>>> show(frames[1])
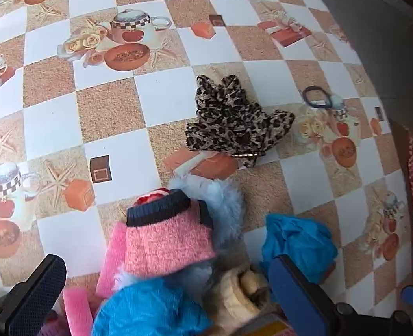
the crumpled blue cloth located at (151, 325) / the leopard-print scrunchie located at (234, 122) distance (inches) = 7
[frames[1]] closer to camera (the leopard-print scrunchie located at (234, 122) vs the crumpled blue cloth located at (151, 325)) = crumpled blue cloth
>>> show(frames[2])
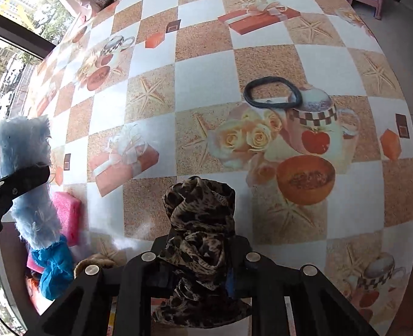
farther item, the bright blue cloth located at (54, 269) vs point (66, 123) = point (66, 123)
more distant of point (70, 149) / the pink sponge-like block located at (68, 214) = point (70, 149)
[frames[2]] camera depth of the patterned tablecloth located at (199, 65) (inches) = 7
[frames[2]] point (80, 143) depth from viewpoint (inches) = 9
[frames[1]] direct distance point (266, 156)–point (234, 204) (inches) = 3
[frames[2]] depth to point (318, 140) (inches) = 5
